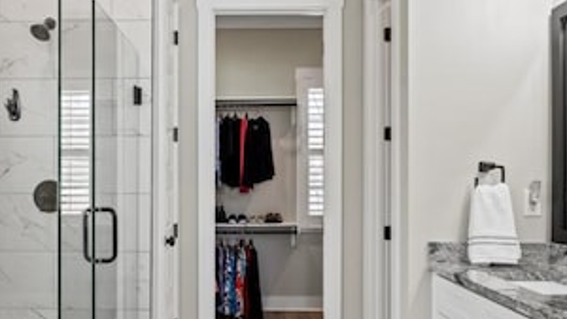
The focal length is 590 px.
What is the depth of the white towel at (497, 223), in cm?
251.2
